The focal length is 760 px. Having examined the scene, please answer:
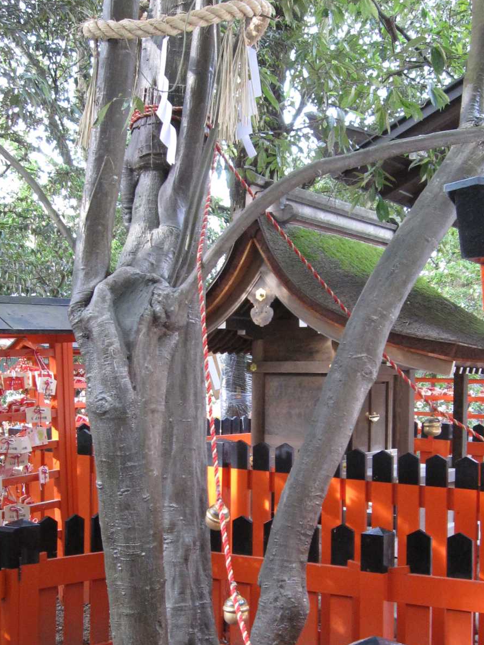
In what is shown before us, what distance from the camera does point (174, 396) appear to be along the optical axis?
3090 millimetres

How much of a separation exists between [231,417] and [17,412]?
575 centimetres

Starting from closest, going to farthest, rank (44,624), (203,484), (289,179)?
(289,179) < (203,484) < (44,624)

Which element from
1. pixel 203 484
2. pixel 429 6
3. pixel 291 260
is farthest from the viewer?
pixel 429 6

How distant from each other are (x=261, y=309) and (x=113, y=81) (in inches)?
107

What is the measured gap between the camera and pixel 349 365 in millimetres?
2966

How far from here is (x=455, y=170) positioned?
9.99ft

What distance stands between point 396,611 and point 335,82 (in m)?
3.40

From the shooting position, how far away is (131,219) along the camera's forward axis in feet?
9.35

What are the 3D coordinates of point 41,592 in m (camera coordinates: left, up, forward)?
(1.02, -1.38, 3.78)

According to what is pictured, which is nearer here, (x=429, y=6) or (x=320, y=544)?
(x=320, y=544)

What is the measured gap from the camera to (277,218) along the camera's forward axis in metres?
5.88

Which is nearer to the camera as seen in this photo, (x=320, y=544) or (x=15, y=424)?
(x=320, y=544)

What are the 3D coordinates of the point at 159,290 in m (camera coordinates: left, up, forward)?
(0.27, 0.10, 2.53)

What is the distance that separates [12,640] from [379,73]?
4235 mm

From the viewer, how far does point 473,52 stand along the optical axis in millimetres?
3383

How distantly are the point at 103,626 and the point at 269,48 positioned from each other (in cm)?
604

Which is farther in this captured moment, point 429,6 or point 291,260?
point 429,6

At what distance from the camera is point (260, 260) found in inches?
200

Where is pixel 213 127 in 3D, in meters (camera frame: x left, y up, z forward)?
(0.09, 0.64, 2.58)

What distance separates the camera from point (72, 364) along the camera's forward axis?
6246 mm

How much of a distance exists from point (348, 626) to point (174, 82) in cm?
273

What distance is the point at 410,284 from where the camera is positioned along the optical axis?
3.06 m
